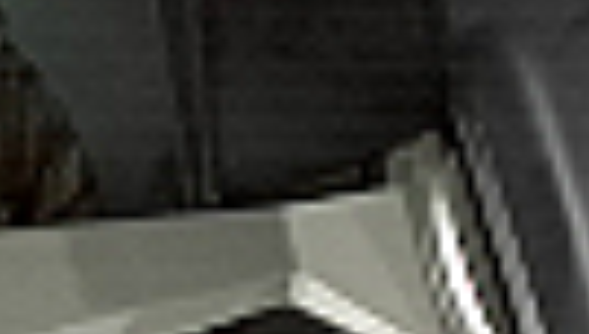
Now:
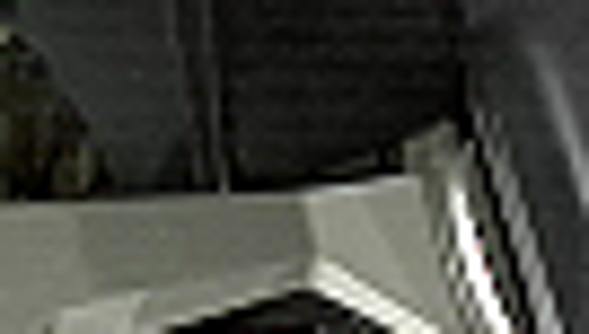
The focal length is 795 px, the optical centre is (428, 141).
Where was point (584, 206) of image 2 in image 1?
[567, 215]
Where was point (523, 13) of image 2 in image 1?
[507, 22]
